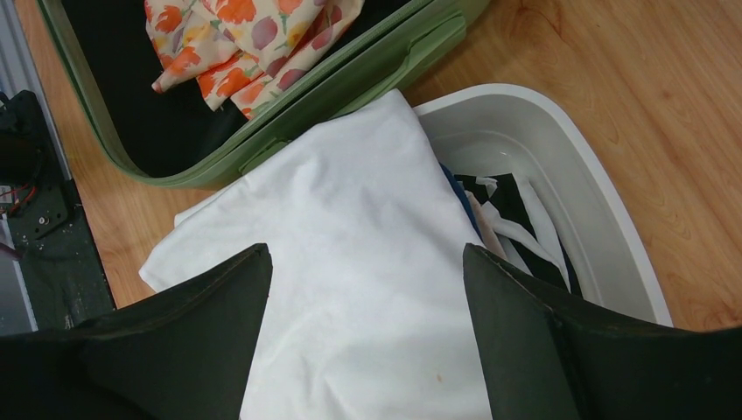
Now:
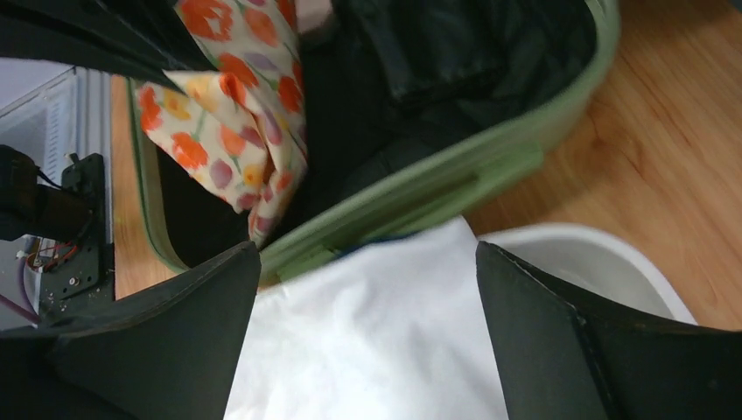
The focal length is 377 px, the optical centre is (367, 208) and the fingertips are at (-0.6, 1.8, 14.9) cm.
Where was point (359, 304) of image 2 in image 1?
[314, 177]
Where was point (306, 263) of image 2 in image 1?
[263, 155]
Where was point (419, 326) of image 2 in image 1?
[368, 188]
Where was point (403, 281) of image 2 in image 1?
[351, 151]
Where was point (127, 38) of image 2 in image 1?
out of view
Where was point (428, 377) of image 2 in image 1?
[381, 227]
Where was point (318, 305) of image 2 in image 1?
[279, 185]
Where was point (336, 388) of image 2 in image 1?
[307, 255]
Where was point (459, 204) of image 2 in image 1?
[394, 79]
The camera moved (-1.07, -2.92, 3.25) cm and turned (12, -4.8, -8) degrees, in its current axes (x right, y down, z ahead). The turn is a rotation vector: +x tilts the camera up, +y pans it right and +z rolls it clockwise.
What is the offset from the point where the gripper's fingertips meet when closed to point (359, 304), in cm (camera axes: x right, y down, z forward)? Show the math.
Same point in image 1: (314, 177)
Lens distortion: small
Corrected for the turn = (314, 177) rotated by (-12, 4.8, 8) degrees = (345, 251)
Disparity in y = 251 − 304 = -53 px
Pixels from centre = 251 − 208 = 43 px
Depth = (focal length × move down − pixels from centre × move ahead) / disparity = (377 × (-2.92) − 43 × 3.25) / (-53) = (-1100.84 − 139.75) / (-53) = -1240.59 / (-53) = 23.4 cm
Right of the camera = (x − centre x) × depth / focal length = (359 − 367) × 23.4 / 377 = -0.5 cm
Down from the camera = (y − centre y) × depth / focal length = (304 − 208) × 23.4 / 377 = 6.0 cm
Offset = (right, down, depth) − fingertips = (-0.5, 6.0, 23.4) − (-0.6, 1.8, 14.9) = (0.1, 4.2, 8.5) cm
Would the fingertips close on that exact spot? no
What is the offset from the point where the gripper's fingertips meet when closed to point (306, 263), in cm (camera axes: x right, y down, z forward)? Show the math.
Same point in image 1: (263, 155)
Lens distortion: small
Corrected for the turn = (263, 155) rotated by (-12, 4.8, 8) degrees = (300, 223)
Disparity in y = 223 − 263 = -40 px
Pixels from centre = 223 − 208 = 15 px
Depth = (focal length × move down − pixels from centre × move ahead) / disparity = (377 × (-2.92) − 15 × 3.25) / (-40) = (-1100.84 − 48.75) / (-40) = -1149.59 / (-40) = 28.7 cm
Right of the camera = (x − centre x) × depth / focal length = (306 − 367) × 28.7 / 377 = -4.6 cm
Down from the camera = (y − centre y) × depth / focal length = (263 − 208) × 28.7 / 377 = 4.2 cm
Offset = (right, down, depth) − fingertips = (-4.6, 4.2, 28.7) − (-0.6, 1.8, 14.9) = (-4.0, 2.4, 13.8) cm
Would the fingertips close on that exact spot? no
